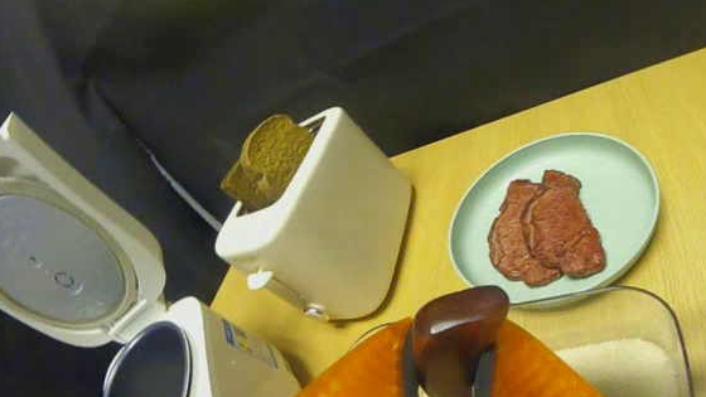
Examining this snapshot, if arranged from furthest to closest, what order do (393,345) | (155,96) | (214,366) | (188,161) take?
(188,161) → (155,96) → (214,366) → (393,345)

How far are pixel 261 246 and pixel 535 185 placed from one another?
27.4 cm

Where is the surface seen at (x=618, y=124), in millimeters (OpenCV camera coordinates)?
(288, -87, 364)

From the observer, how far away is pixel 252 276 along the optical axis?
392mm

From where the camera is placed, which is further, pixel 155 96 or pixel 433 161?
pixel 155 96

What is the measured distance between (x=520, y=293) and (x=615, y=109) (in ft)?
0.872

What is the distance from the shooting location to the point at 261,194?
402 mm

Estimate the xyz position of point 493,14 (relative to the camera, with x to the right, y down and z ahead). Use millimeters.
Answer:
(153, -236, 393)

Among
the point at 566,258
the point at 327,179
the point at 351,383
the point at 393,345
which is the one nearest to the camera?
the point at 351,383

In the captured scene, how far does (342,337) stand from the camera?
1.473 ft

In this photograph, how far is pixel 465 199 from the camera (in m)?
0.420

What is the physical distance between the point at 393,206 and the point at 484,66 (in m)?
0.227

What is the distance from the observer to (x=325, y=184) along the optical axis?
40.2 cm

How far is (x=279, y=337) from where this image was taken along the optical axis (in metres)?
0.516

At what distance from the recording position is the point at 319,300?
41.1 cm

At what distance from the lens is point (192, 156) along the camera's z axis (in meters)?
0.817

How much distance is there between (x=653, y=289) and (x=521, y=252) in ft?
0.418

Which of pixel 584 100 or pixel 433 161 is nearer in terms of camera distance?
pixel 584 100

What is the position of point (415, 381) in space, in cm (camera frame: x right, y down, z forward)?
(1.4, 5.8, 10.2)

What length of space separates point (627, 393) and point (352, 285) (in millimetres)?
280

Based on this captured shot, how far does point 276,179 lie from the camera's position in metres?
0.394

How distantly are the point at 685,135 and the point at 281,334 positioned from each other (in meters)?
0.549

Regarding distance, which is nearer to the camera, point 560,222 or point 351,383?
point 351,383
